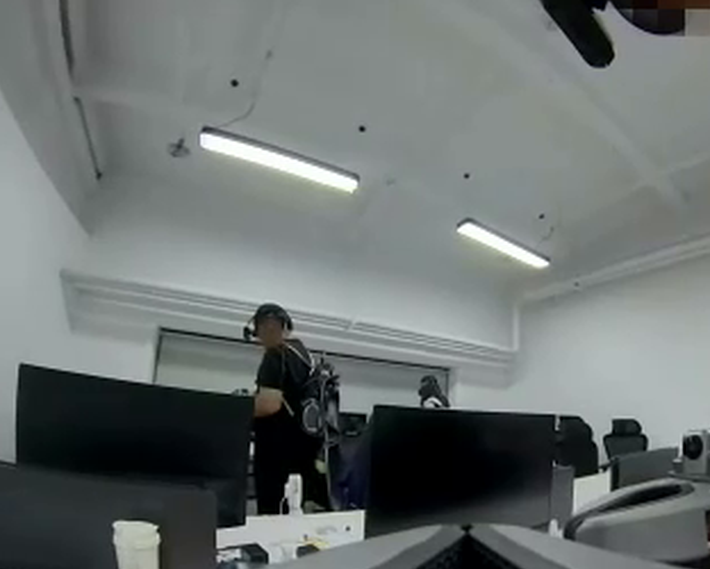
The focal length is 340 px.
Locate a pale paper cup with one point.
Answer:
(137, 558)

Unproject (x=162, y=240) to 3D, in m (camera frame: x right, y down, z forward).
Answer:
(-2.041, -0.503, 3.701)

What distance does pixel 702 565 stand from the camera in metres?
0.08

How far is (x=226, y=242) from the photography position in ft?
12.78

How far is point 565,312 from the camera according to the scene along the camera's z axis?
3.85 m

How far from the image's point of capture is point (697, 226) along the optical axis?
2.43 meters

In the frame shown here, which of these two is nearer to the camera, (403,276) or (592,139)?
(592,139)

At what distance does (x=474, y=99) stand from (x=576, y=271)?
270.8 cm

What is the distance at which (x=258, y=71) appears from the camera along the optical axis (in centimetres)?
263.0

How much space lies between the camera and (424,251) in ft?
15.04

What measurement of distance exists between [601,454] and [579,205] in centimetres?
280.8

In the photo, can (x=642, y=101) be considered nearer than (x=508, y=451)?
No

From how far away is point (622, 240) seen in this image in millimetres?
3315

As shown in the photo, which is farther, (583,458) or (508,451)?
(583,458)

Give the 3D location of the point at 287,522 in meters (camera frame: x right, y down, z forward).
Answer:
(-0.309, 0.881, 1.156)

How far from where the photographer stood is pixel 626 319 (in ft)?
9.82

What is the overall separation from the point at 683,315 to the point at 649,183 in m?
1.41

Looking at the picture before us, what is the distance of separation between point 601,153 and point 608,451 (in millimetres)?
2872
